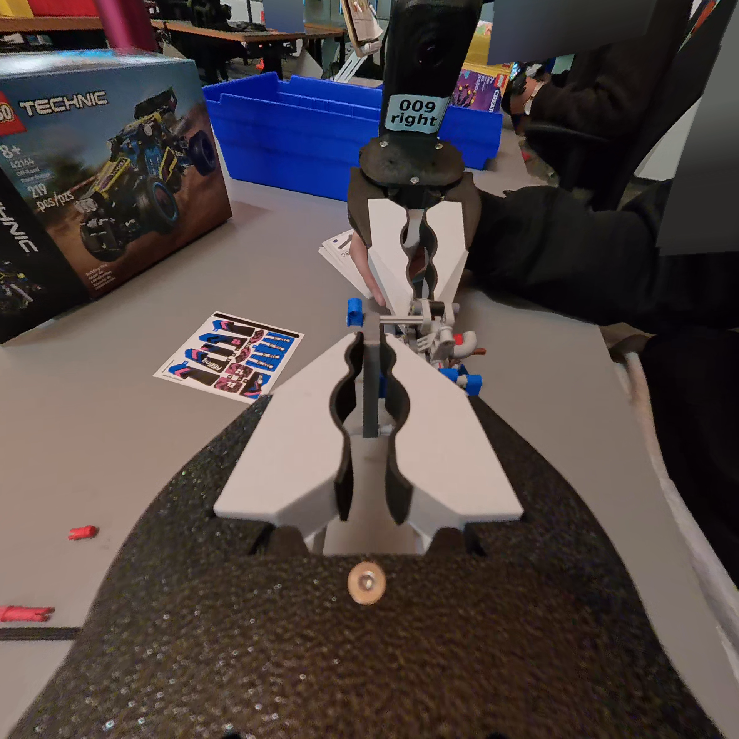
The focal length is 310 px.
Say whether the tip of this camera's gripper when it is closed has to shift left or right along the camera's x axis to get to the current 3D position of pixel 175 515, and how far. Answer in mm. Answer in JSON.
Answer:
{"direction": "left", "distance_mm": 40}

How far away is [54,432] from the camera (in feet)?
0.634

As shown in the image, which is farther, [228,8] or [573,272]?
[228,8]

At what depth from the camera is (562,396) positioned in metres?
0.248

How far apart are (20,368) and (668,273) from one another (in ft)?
1.792

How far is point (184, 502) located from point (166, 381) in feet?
0.635

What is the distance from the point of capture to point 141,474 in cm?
18.2

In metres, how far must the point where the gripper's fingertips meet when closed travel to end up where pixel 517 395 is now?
0.153

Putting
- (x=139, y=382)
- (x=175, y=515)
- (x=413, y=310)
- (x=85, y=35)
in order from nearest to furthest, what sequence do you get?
(x=175, y=515), (x=413, y=310), (x=139, y=382), (x=85, y=35)

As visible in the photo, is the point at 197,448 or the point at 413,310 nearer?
the point at 413,310

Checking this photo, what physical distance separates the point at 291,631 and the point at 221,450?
4.6cm

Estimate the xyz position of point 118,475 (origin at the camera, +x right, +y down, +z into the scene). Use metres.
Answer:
(-0.146, 0.062, 0.180)

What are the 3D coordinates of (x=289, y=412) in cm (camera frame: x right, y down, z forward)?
(-2.3, 1.3, 9.0)

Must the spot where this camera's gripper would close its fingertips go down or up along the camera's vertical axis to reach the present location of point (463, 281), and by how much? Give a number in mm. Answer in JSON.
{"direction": "up", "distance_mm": 84}

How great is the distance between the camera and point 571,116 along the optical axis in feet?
2.828

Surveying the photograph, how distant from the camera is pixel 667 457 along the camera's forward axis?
0.257 metres

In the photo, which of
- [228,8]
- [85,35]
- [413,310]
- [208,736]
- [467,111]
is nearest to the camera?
[208,736]

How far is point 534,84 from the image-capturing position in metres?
0.951

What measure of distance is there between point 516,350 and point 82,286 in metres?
0.377

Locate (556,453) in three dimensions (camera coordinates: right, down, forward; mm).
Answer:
(129, 58, 214)

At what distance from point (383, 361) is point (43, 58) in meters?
0.336

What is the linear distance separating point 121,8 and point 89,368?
0.520m

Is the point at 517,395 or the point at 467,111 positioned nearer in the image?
the point at 517,395

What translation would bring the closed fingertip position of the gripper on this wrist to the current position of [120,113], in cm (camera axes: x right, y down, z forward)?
(-19.6, -18.6, 9.1)

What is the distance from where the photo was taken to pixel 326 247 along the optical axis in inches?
14.45

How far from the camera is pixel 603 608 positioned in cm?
5.1

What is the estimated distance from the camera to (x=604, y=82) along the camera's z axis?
0.803 metres
